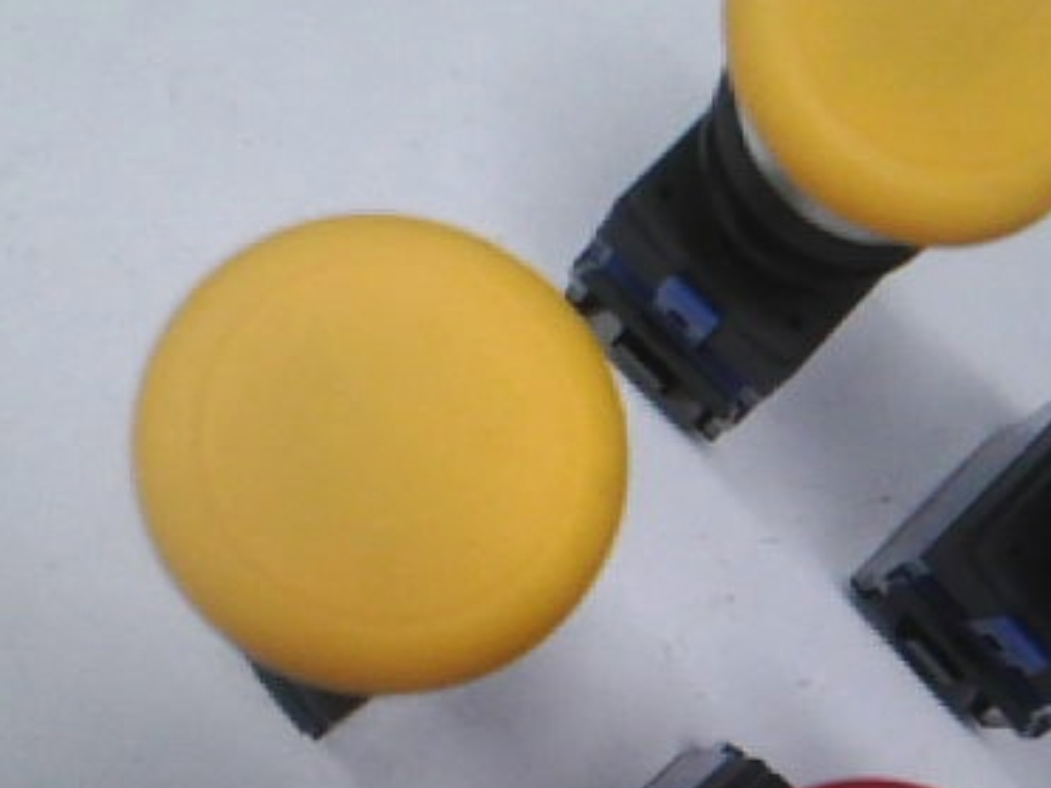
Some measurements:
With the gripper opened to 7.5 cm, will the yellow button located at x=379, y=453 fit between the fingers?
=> yep
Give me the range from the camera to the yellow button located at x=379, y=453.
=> 10.7 cm
